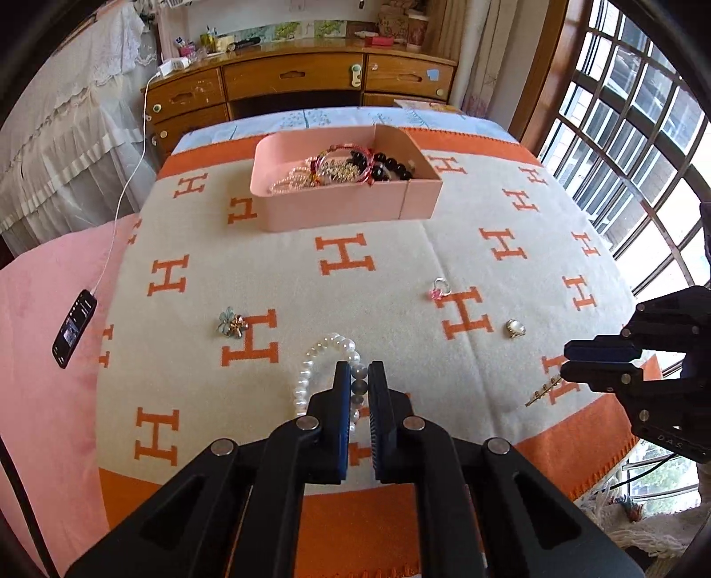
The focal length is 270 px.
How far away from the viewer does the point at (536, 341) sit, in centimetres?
Estimated at 20.6 centimetres.

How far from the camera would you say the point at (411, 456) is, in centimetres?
It's 6.9 centimetres away.

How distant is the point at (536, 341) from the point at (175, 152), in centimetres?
Roughly 56.4 centimetres in a straight line.

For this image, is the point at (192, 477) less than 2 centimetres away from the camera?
no

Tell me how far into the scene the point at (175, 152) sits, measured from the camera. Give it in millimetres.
Roughly 339 millimetres.

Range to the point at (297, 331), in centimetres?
20.2 centimetres.

